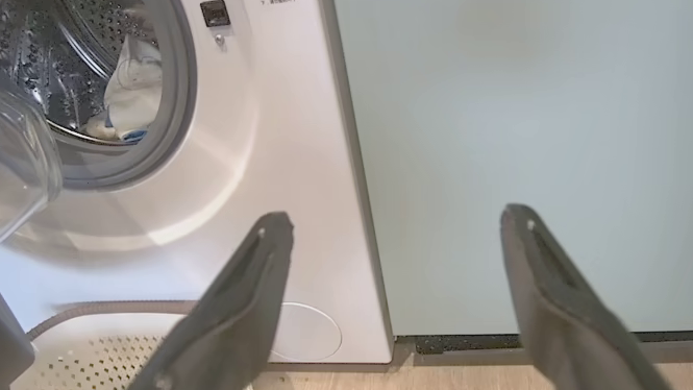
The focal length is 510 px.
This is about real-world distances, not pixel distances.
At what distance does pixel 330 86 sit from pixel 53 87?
538 mm

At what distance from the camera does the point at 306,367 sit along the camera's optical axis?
0.729 metres

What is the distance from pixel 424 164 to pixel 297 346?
12.89 inches

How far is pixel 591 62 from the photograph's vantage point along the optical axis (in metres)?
0.403

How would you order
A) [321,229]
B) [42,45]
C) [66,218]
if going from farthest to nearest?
[42,45], [66,218], [321,229]

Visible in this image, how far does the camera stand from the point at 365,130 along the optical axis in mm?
476

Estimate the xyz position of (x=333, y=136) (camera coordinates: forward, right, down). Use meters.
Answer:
(0.483, -0.012, -0.056)

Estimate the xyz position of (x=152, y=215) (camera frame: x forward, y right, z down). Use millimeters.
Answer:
(607, -219, 22)

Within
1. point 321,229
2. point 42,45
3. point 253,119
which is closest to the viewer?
point 253,119

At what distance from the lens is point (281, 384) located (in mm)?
714

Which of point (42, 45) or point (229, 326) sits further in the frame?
point (42, 45)

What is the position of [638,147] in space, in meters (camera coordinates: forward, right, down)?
(0.440, 0.265, -0.043)

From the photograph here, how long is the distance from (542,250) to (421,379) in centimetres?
63.4

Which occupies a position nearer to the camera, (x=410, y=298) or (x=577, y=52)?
(x=577, y=52)

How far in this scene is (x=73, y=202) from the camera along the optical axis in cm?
61.8

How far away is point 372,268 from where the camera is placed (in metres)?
0.580

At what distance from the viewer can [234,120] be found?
511mm

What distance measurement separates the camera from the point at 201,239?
0.594m

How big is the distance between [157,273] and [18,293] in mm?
221

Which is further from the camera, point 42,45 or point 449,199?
point 42,45

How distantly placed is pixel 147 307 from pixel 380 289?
11.69 inches

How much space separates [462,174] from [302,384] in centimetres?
38.7

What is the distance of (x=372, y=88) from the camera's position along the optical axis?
0.450 m
